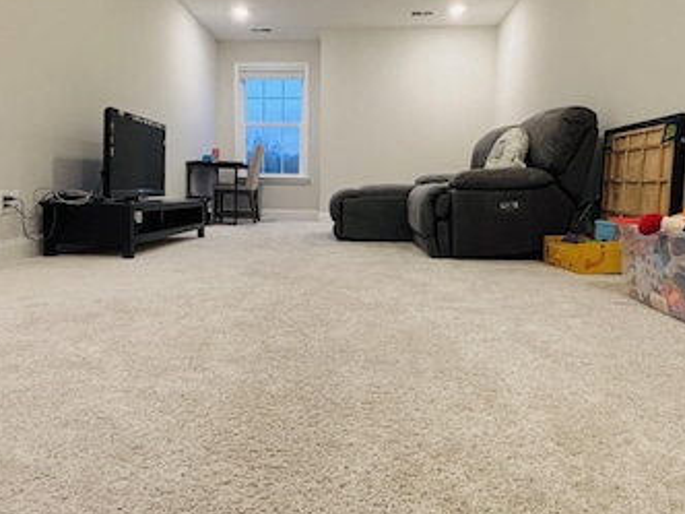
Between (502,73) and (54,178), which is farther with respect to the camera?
(502,73)

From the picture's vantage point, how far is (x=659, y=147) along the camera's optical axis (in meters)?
2.50

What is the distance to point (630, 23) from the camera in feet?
9.19

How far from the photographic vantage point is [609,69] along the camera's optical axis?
3.06 meters

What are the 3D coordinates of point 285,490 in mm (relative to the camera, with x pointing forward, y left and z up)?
(676, 74, -297)

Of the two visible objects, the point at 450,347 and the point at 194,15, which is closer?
the point at 450,347

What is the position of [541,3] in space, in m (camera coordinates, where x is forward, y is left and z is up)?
(4.24, -1.70, 2.19)

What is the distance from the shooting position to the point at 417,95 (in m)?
5.92

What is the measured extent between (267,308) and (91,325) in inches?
20.7

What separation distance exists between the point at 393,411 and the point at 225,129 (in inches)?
239

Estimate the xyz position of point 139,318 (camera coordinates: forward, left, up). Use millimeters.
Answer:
(1524, 613, -178)

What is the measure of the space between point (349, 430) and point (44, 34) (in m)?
3.04

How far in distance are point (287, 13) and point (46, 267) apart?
4026 mm

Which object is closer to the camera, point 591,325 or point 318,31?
point 591,325

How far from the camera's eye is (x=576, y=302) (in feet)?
6.13

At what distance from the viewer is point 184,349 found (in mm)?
1240

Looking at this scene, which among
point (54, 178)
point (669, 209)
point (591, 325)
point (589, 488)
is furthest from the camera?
point (54, 178)

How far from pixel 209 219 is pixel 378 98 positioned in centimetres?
245

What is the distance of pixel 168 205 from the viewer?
338 centimetres

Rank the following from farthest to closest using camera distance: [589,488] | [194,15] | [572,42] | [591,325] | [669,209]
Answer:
[194,15] > [572,42] > [669,209] > [591,325] > [589,488]

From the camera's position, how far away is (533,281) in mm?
2297

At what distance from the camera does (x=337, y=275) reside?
235 cm

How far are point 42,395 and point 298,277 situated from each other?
54.9 inches
